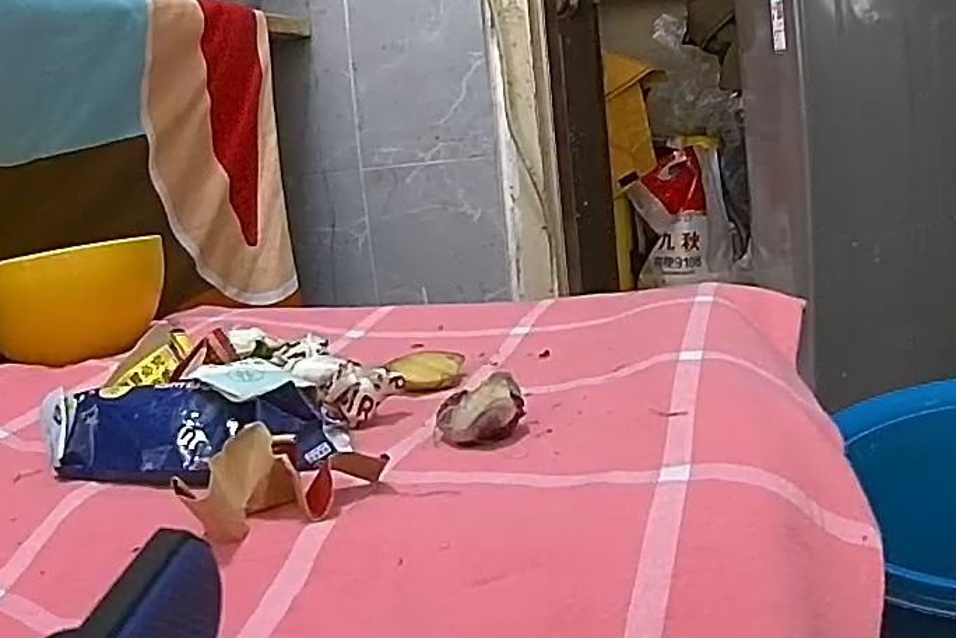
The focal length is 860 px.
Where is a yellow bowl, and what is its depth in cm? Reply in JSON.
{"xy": [70, 297], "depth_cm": 43.0}
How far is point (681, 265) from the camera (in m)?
1.79
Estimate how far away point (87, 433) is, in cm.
29.0
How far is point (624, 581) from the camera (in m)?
0.22
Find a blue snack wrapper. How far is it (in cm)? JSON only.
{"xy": [175, 437], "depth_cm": 28.8}
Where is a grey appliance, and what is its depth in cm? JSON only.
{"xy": [916, 150], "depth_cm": 120.0}
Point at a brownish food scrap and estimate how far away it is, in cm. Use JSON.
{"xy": [482, 409], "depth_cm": 31.3}
